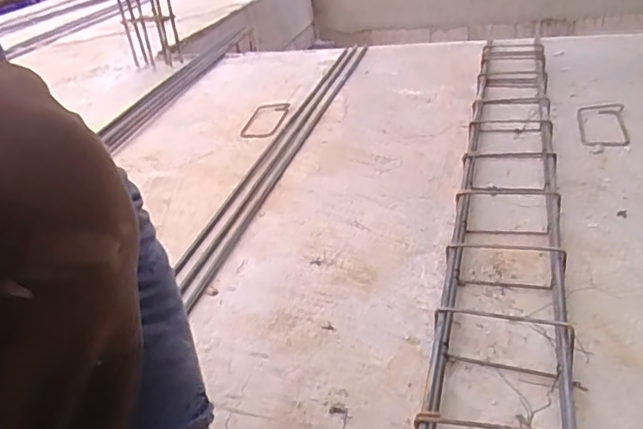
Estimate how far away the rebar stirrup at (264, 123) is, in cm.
135.3
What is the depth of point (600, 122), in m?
1.113
